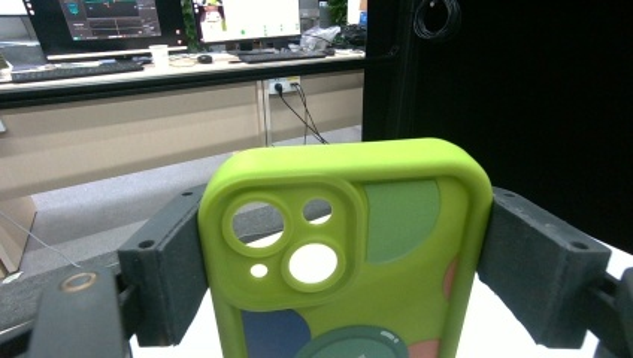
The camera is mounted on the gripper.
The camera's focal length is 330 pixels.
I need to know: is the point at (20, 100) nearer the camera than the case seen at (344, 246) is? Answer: No.
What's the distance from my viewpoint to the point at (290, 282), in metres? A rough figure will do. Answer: 0.08 metres.
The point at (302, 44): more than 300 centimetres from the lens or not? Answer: No.
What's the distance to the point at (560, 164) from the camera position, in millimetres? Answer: 1025 millimetres.
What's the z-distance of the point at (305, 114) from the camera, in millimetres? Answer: 1765 millimetres.
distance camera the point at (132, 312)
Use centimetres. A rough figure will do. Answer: 6 centimetres.
